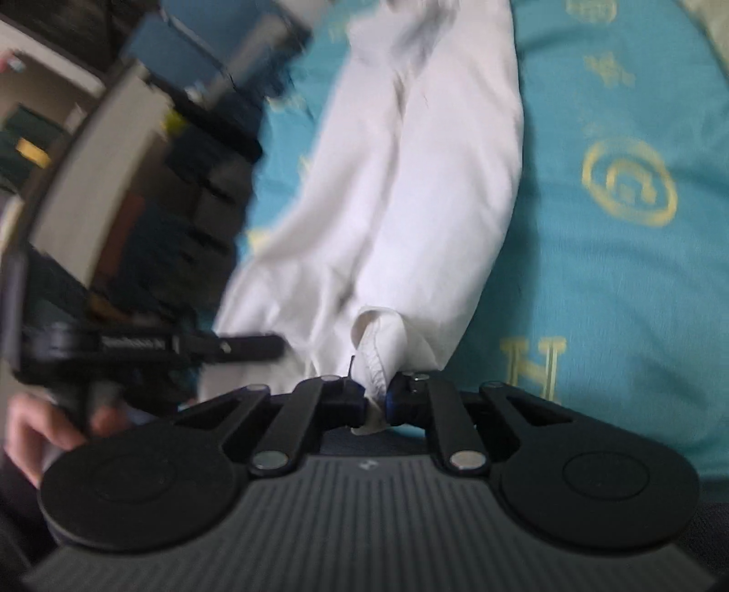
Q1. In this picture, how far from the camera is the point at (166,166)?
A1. 122.2 centimeters or so.

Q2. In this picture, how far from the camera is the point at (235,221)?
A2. 142.7 centimeters or so.

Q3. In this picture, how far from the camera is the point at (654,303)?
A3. 15.6 centimeters or so.

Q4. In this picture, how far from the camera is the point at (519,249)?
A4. 22.0 centimeters or so.

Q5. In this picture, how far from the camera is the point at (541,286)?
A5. 20.3 centimeters or so.

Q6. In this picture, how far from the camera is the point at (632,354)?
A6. 15.5 centimeters or so.

